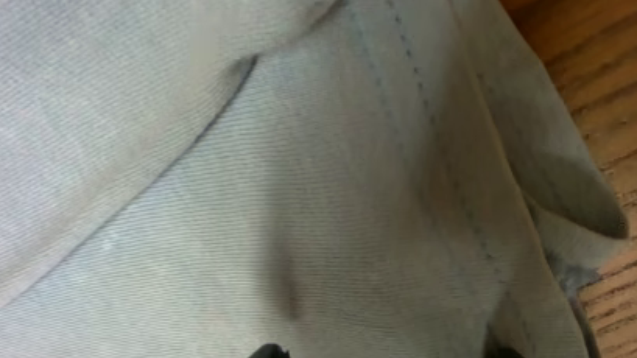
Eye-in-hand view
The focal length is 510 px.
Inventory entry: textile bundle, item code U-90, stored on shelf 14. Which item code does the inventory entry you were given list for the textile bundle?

Item code U-90

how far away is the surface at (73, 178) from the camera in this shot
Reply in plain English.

The surface at (73, 178) sits 0.107 m from the camera.

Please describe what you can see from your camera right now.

A pale greyish fabric with fine ribbed lines fills most of the view, with a fold at the upper left and a line of stitching towards the right. Brown wood with visible grain shows beyond it, and small dark shapes poke in at the bottom edge.

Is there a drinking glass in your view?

No, there is no drinking glass in view.

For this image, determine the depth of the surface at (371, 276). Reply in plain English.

From where the picture was taken, the surface at (371, 276) is about 0.102 m away.

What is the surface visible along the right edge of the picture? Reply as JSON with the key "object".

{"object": "brown wooden surface"}

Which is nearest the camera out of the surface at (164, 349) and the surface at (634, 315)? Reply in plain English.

Depth-wise, of the surface at (164, 349) and the surface at (634, 315), the nearer is the surface at (634, 315).

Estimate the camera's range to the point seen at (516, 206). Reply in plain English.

Seen from the camera, the point seen at (516, 206) lies at a depth of 0.089 m.

